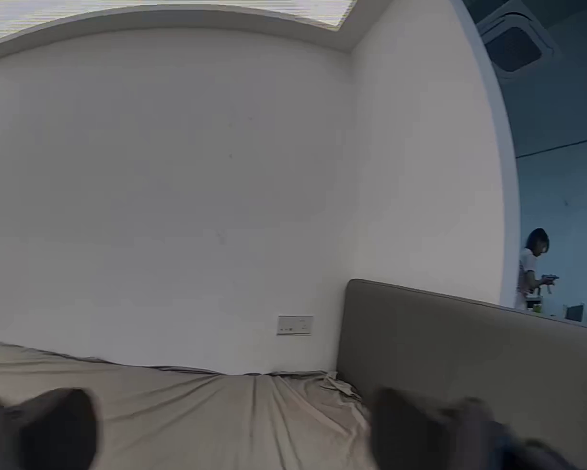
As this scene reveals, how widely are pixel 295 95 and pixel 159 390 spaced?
153.9 centimetres

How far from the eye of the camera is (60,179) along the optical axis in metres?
0.957

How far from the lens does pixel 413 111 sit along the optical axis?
101.3 cm

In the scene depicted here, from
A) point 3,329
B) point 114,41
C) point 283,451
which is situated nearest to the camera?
point 283,451

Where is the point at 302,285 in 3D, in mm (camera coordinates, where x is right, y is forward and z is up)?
(47, 1303, -239)

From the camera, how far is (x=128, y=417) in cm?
63.8

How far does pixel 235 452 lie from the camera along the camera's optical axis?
23.78 inches

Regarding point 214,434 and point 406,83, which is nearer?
point 214,434

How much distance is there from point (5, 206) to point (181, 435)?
1402 mm

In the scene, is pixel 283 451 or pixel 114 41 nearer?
pixel 283 451

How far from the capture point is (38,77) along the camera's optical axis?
0.900 meters

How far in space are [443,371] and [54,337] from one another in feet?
5.307

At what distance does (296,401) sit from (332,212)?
88.8 cm

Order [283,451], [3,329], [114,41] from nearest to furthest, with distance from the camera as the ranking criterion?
[283,451]
[3,329]
[114,41]

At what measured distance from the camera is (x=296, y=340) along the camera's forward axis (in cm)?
128.3

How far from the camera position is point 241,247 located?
47.98 inches

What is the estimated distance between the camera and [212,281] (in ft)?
3.839

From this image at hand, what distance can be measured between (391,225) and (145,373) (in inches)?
49.74

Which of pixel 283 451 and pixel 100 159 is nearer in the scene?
pixel 283 451

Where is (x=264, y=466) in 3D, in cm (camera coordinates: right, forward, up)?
(-4.6, 56.3, -62.6)

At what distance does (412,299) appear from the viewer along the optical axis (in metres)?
0.868

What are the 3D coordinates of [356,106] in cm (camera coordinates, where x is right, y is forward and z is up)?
(37.9, 144.5, 72.6)

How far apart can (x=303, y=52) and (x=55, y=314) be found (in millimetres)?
1931
